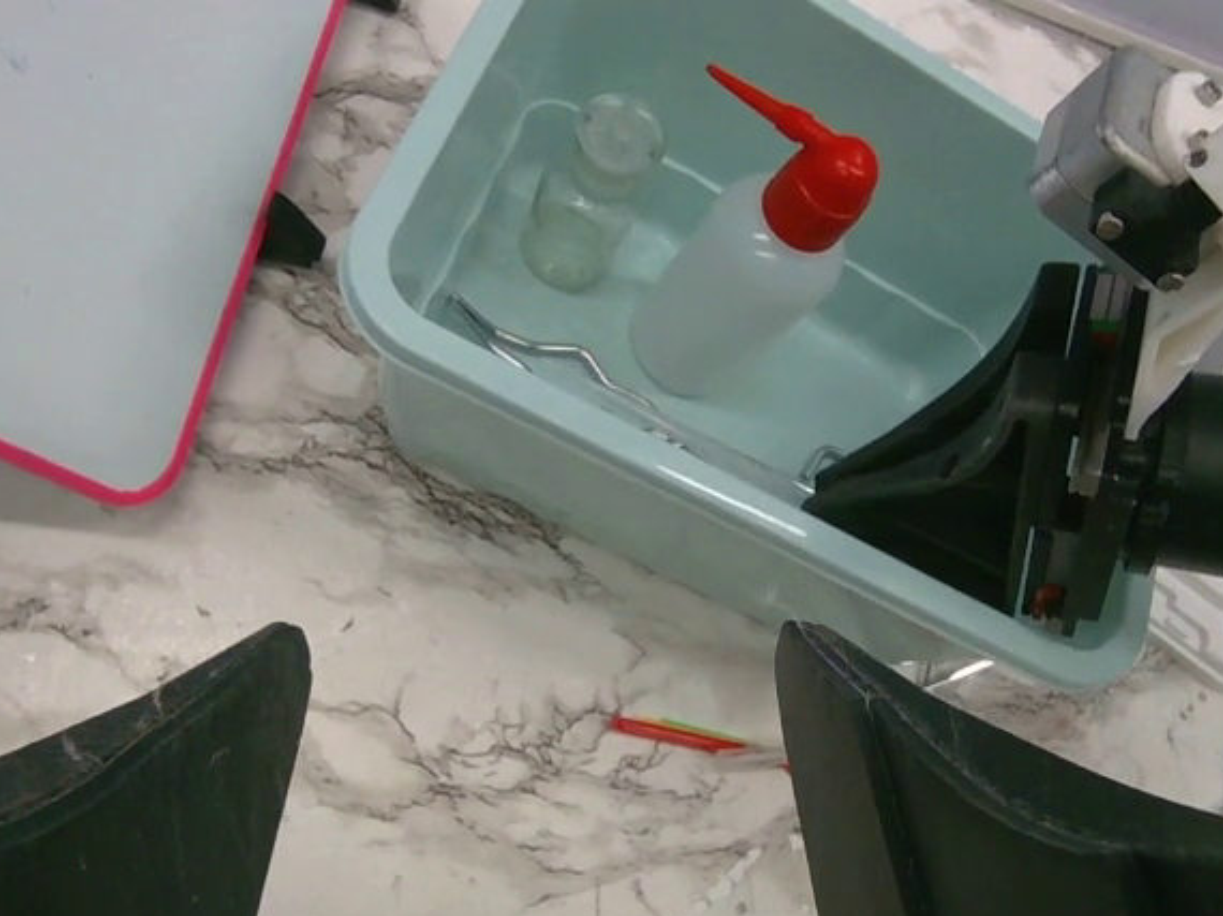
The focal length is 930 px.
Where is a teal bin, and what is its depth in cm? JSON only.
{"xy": [638, 41], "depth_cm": 37.6}
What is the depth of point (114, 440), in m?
0.33
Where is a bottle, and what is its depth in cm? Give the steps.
Position in the image: (580, 215)
Opposite edges: (547, 169), (632, 211)
Size in pixels = sqrt((632 - 547)**2 + (211 - 169)**2) = 95 px
Physical size ~ 3.9 cm
Depth = focal length * physical size / size in pixels = 930 * 3.9 / 95 = 38.2 cm
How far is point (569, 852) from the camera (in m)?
0.38
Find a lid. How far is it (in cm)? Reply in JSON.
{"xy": [820, 191], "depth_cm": 32.2}
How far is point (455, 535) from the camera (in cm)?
39.9
